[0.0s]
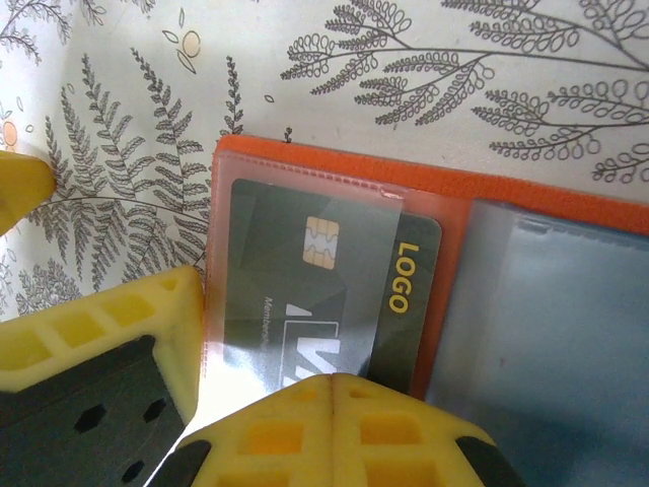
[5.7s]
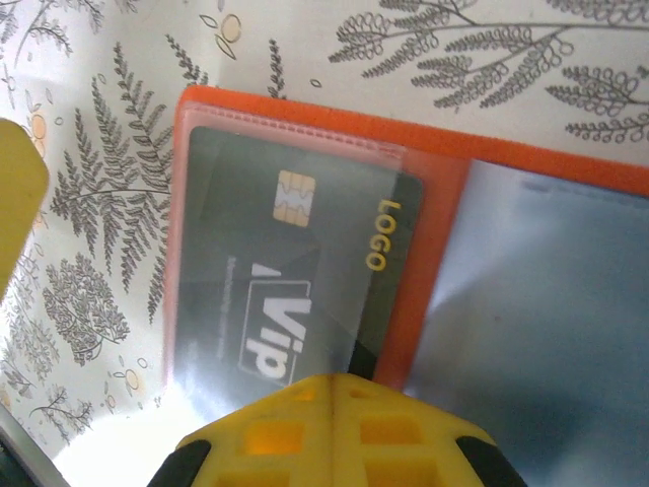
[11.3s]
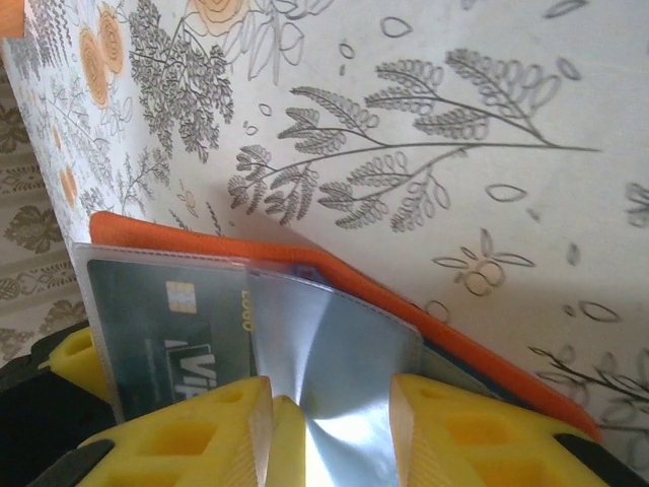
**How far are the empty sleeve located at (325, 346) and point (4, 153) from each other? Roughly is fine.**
0.62 m

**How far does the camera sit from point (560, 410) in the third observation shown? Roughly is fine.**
0.07 m

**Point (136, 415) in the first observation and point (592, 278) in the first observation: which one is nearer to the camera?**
point (592, 278) in the first observation

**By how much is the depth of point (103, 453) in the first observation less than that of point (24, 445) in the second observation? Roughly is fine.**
0.17 m

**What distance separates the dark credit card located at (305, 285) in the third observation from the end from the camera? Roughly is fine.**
0.10 m

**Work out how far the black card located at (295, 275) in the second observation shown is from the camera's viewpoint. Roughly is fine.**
0.10 m

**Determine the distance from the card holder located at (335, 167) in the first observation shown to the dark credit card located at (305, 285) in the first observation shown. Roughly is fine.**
0.03 m

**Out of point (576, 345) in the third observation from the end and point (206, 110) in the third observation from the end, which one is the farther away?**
point (206, 110) in the third observation from the end

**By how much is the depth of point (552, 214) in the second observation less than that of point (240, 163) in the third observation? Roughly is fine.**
0.06 m

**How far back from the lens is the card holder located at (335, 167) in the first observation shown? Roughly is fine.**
0.09 m

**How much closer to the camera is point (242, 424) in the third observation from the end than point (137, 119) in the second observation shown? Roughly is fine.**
0.07 m

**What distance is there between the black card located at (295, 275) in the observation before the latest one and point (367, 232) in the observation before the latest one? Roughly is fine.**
0.02 m

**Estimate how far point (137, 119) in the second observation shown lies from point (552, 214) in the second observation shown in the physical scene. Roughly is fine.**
0.13 m

